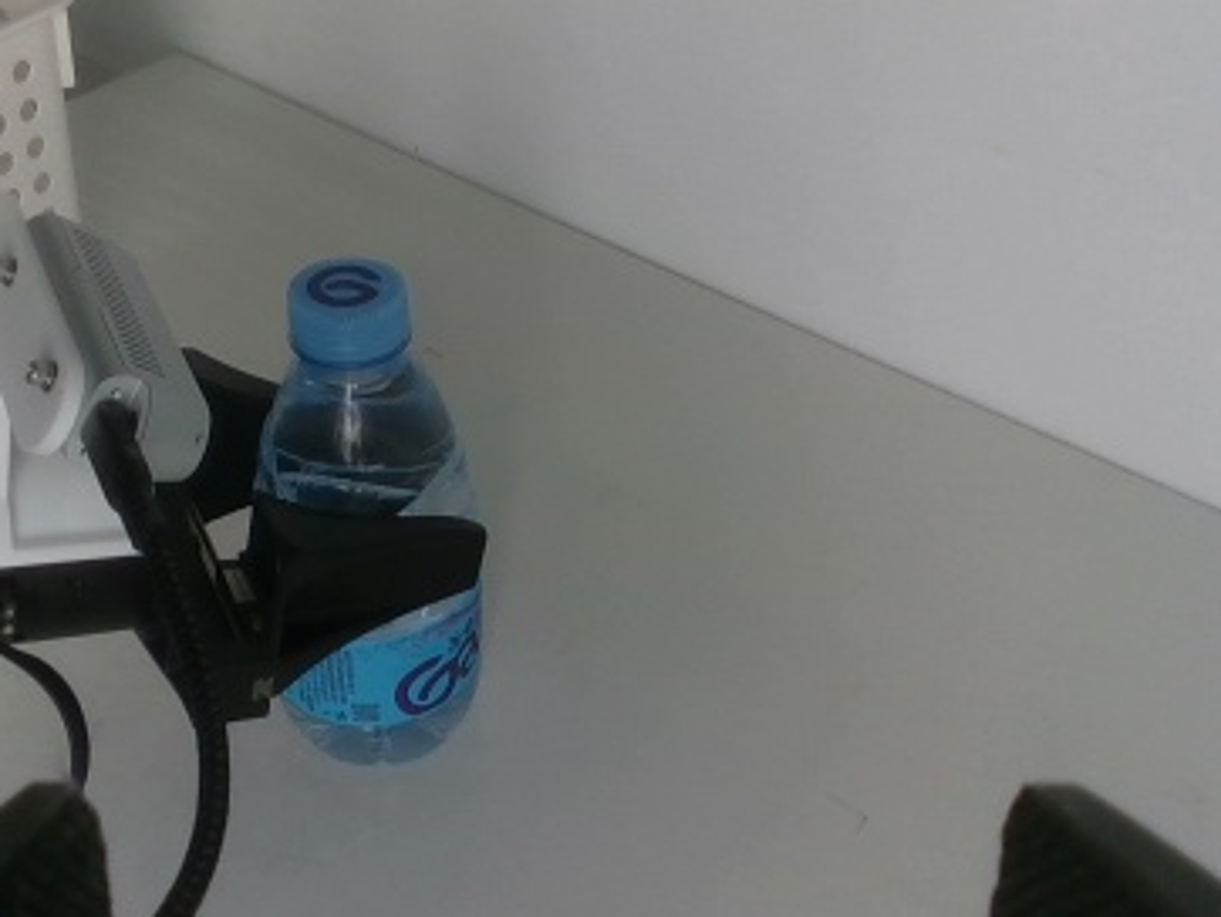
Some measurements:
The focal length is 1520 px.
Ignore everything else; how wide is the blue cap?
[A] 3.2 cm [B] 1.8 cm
[A] 3.2 cm

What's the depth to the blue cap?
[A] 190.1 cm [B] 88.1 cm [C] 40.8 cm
[C] 40.8 cm

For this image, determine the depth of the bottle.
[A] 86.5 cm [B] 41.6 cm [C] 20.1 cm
[B] 41.6 cm

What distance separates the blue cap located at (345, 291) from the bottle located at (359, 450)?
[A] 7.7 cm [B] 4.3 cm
[B] 4.3 cm

